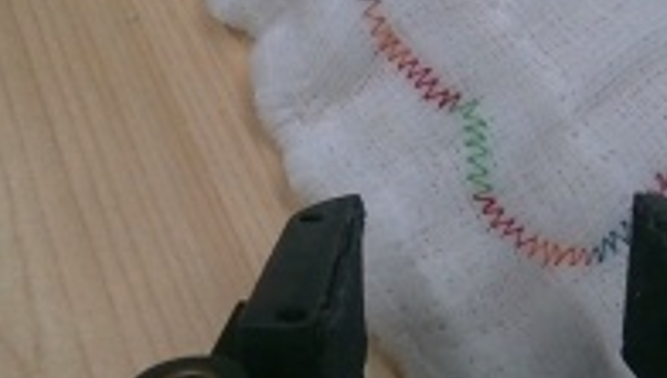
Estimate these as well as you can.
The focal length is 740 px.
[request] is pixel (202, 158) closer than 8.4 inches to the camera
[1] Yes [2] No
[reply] [1] Yes
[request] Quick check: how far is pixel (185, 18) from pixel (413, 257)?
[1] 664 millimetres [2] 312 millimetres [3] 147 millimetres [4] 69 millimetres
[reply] [4] 69 millimetres
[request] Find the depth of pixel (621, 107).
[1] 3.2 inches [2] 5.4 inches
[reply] [2] 5.4 inches
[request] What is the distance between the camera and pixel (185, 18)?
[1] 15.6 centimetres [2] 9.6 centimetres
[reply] [1] 15.6 centimetres
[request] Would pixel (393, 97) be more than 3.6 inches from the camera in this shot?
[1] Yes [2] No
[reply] [1] Yes
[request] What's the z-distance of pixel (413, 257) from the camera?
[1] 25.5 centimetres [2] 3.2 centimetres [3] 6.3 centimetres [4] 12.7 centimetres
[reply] [4] 12.7 centimetres
